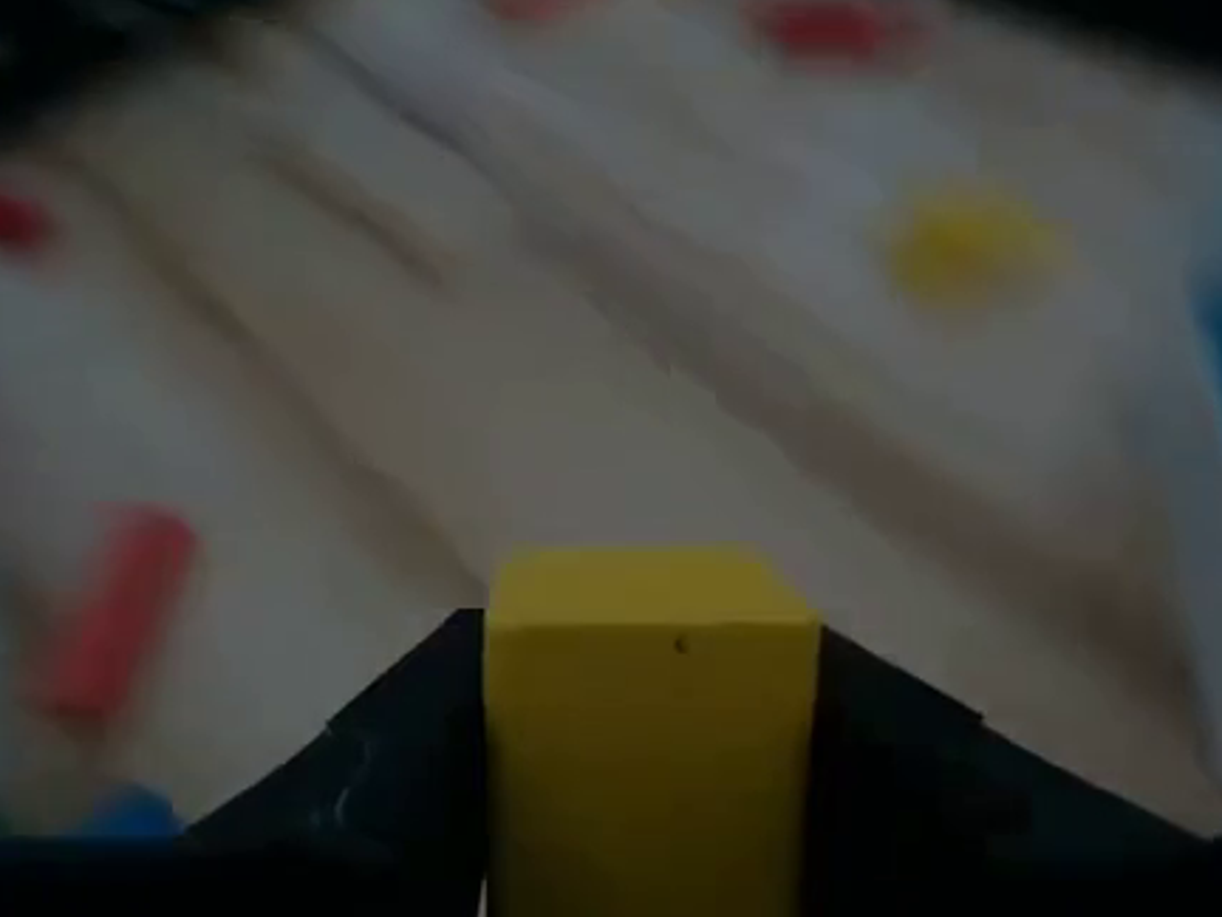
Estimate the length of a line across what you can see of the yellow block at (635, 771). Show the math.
Real size ~ 2.8 cm
Endpoints: (490, 771), (804, 771)
Size in pixels = 804 - 490 = 314 px
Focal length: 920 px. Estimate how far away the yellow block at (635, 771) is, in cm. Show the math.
Depth = focal length * real size / size in pixels = 920 * 2.8 / 314 = 8.2 cm
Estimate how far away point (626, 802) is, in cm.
8.1
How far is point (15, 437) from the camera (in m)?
0.39
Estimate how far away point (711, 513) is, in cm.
31.4
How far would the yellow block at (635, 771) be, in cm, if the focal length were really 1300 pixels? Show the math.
Depth = focal length * real size / size in pixels = 1300 * 2.8 / 314 = 11.6 cm
